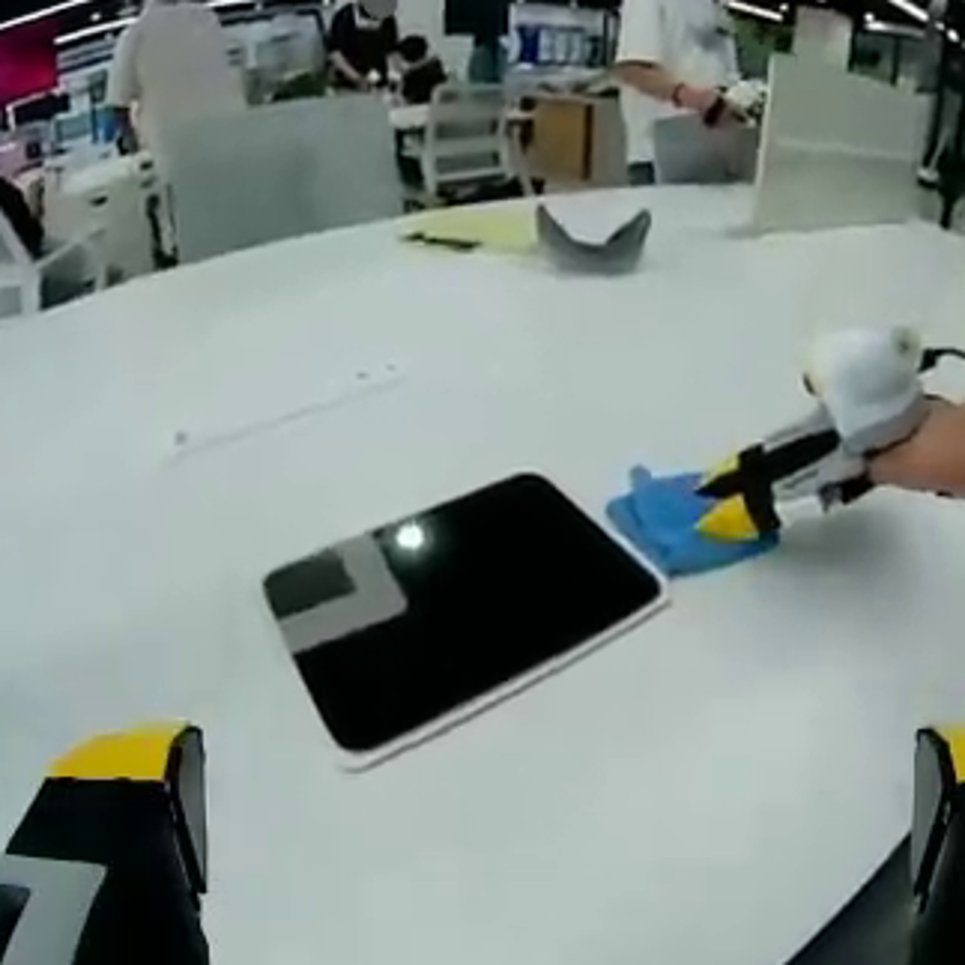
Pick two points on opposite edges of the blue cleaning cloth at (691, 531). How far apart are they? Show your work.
Real size ≈ 9.6 cm
Opposite edges: (632, 484), (732, 564)
Size in pixels = √((732 − 632)² + (564 − 484)²) = 128 px
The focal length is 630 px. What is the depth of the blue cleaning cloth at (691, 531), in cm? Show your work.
Depth = focal length × real size ÷ size in pixels = 630 × 9.6 ÷ 128 = 47.2 cm
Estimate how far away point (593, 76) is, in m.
4.878
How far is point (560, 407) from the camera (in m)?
0.595
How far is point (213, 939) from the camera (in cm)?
20.8
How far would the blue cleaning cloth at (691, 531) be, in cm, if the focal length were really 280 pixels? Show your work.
Depth = focal length × real size ÷ size in pixels = 280 × 9.6 ÷ 128 = 21.0 cm
